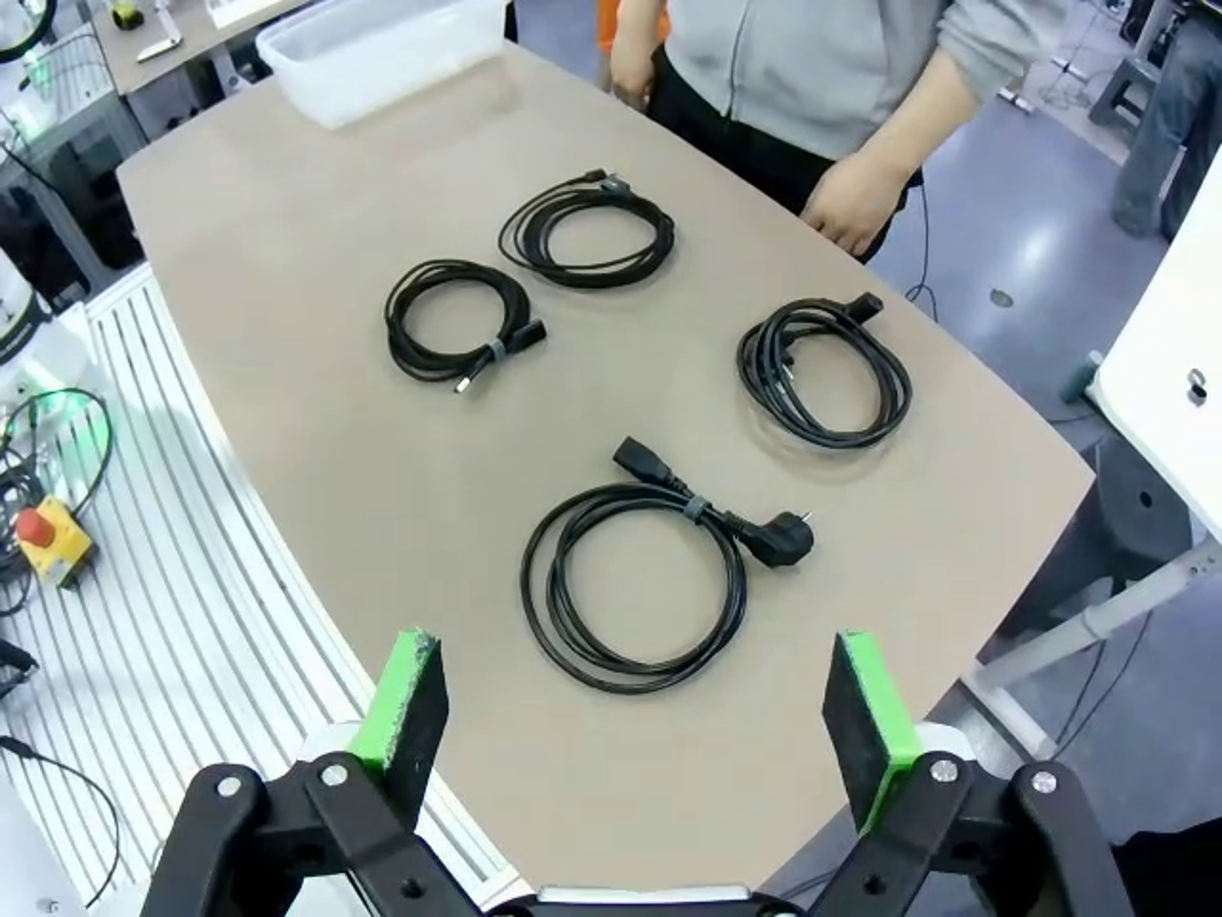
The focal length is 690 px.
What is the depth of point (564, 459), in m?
0.550
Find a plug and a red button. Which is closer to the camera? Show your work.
Plug: pixel (778, 543), depth ≈ 48.1 cm
Red button: pixel (35, 530), depth ≈ 56.7 cm
Comparison: 48.1 < 56.7
Closer: plug
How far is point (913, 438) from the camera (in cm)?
56.2
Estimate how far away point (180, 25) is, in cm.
137.6
